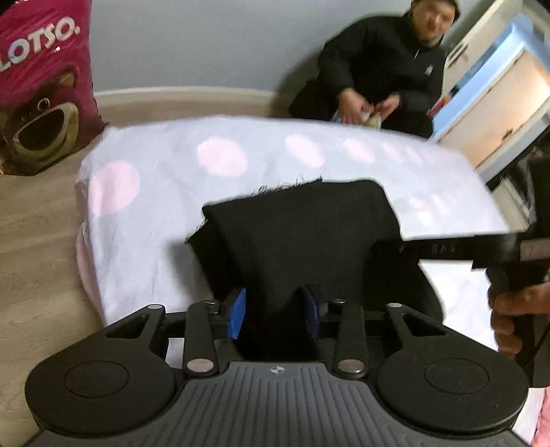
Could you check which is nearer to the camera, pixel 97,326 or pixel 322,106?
It looks like pixel 97,326 is nearer.
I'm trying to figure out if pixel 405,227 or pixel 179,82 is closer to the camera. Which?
Pixel 405,227 is closer.
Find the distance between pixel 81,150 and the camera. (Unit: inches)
It's about 27.1 in away.
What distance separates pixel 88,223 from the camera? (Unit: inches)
It's about 8.4 in away.
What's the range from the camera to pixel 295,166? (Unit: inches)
Pixel 295,166 sits about 14.6 in away.
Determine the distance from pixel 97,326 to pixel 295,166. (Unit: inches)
I get 23.0 in.
